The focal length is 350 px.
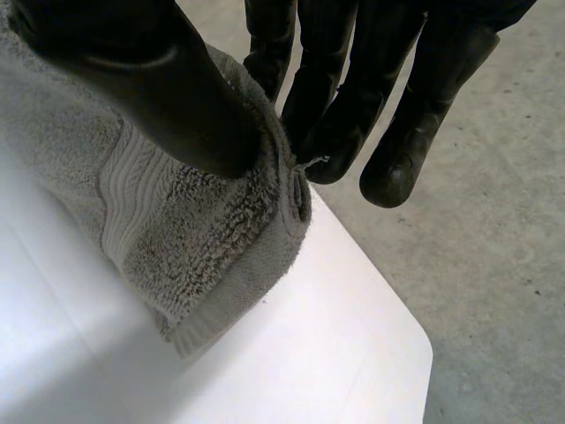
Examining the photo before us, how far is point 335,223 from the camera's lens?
2.342 feet

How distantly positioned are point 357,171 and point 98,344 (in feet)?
1.782

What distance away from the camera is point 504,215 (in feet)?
1.933

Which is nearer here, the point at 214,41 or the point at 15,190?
the point at 15,190

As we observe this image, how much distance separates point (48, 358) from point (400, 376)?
19.01 inches

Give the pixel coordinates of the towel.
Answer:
[194, 239]

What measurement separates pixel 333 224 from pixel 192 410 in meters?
0.469

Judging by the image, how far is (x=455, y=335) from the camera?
67.2 cm

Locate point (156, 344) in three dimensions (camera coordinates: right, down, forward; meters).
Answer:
(-0.110, 0.121, 0.311)

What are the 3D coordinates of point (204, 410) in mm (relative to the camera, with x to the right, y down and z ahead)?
(-66, 177, 303)

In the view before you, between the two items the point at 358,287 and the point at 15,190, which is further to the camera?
the point at 358,287

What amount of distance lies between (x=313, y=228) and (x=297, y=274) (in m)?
0.144

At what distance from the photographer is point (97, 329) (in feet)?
0.939

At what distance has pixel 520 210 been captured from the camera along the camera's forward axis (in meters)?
0.577

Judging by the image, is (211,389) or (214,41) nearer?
(211,389)

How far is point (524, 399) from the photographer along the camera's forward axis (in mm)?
638

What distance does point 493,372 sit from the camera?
0.653 meters

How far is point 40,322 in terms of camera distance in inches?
10.39
